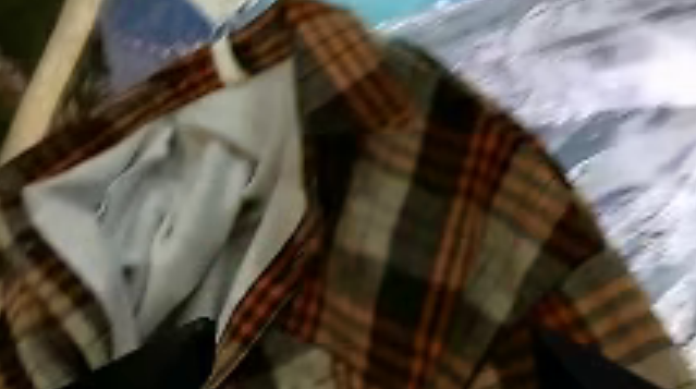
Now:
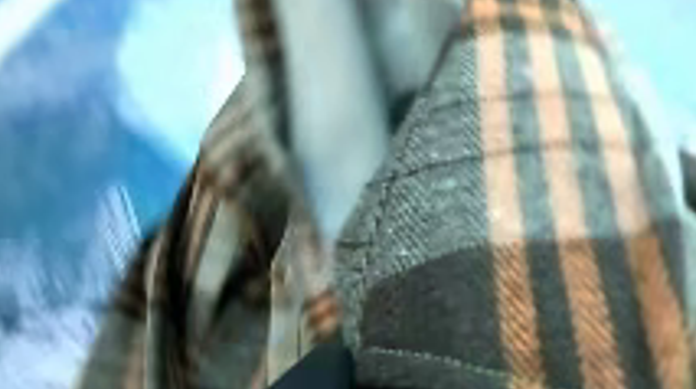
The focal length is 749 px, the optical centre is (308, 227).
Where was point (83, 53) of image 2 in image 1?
out of view
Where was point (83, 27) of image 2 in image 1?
out of view
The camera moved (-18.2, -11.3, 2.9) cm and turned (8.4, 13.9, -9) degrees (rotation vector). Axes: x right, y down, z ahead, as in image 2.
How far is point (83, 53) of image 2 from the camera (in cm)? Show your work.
In image 1: out of view, so can't triangulate
Depth ≈ 52.2 cm
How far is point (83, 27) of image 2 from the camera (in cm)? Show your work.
In image 1: out of view, so can't triangulate
Depth ≈ 52.6 cm
